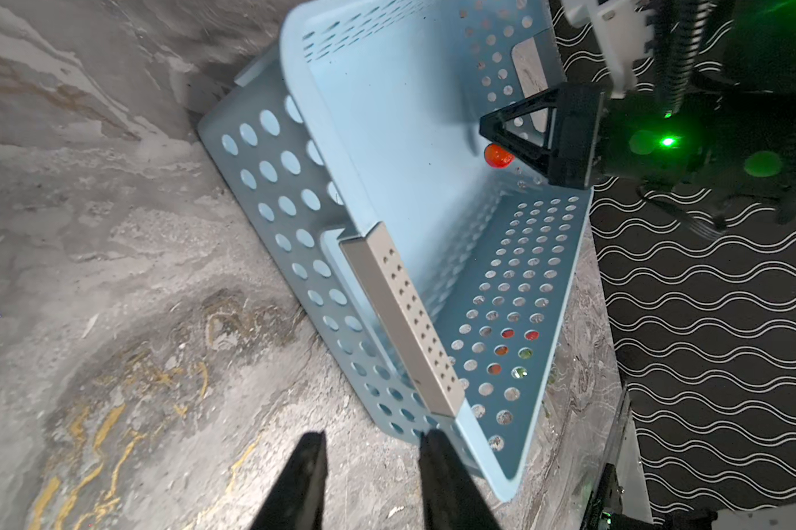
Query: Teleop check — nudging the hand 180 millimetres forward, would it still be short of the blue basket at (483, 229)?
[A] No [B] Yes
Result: B
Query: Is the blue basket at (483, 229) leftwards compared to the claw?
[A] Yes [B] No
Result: B
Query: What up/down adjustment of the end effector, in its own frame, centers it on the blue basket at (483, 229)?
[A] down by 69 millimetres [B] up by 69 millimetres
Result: A
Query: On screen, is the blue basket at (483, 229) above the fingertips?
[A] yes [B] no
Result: A
